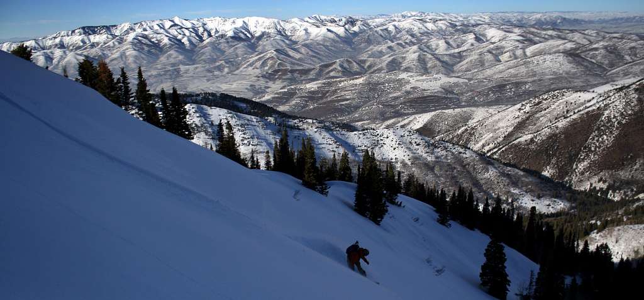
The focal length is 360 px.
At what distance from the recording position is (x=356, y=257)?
2128 centimetres

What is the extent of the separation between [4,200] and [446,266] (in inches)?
1534

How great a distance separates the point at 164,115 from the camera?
54.9 metres

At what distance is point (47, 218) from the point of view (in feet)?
30.2

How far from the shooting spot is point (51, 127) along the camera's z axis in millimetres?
16266

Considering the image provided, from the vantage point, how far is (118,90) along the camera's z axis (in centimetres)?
5953

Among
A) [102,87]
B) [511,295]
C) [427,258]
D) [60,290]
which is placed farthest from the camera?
[102,87]

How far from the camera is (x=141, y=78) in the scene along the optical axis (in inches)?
2271

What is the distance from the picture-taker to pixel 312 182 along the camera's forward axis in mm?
44250

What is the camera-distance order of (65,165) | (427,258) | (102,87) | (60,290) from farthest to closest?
(102,87) → (427,258) → (65,165) → (60,290)

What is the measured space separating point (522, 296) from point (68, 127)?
50.5 meters

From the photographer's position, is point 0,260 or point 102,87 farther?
point 102,87

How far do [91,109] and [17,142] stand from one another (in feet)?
41.4

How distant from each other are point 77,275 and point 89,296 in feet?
2.47

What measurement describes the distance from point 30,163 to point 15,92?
419 inches

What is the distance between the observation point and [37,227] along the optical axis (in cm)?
873

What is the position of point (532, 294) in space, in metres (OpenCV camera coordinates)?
(28.82, 19.67, 49.50)

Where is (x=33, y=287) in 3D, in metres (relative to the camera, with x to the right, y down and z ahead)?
(-5.73, 2.73, 7.18)

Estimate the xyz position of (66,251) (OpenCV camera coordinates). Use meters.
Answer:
(-6.04, 2.40, 8.58)

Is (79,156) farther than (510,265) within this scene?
No

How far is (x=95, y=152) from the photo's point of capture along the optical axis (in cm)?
1580

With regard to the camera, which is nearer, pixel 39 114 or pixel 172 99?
pixel 39 114

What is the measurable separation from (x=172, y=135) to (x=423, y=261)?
26.4 metres
